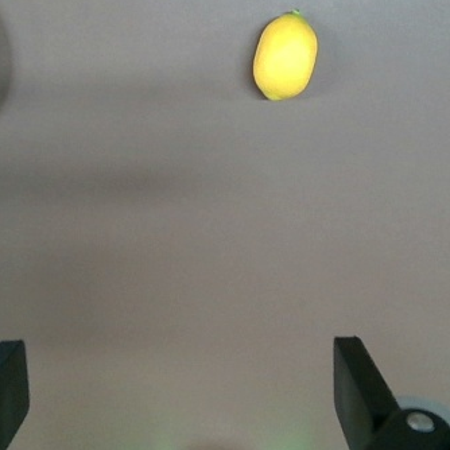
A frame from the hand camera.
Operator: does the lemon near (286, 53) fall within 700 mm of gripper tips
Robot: Yes
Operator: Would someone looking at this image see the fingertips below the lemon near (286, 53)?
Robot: Yes
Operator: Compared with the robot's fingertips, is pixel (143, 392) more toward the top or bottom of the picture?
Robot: Bottom
